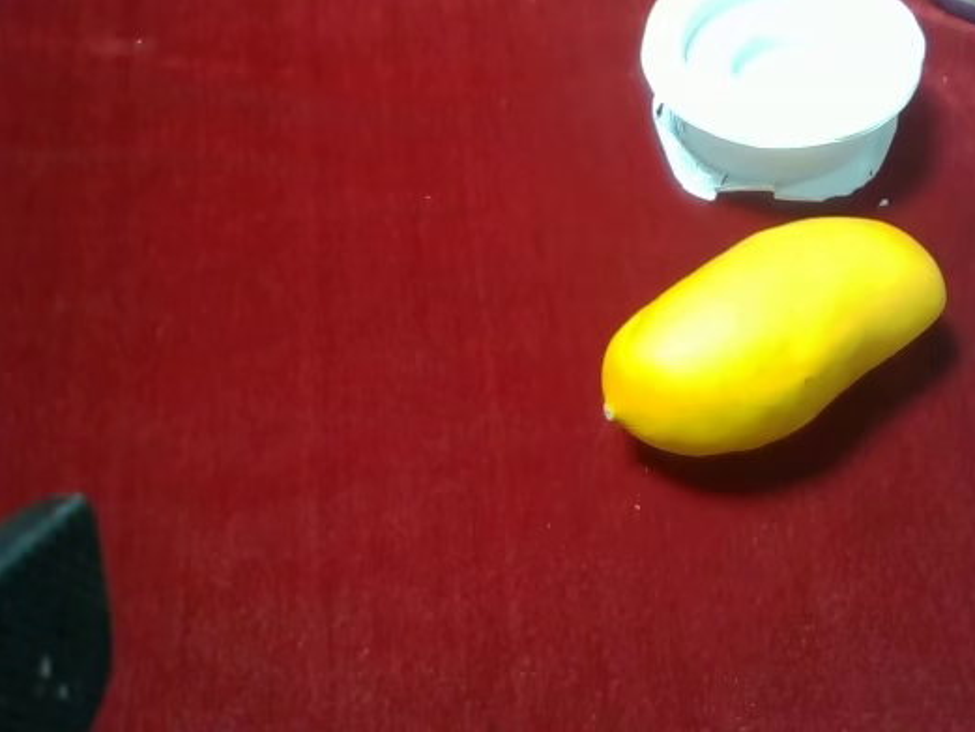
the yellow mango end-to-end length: 11.4 cm
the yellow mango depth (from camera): 34.2 cm
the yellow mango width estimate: 5.8 cm
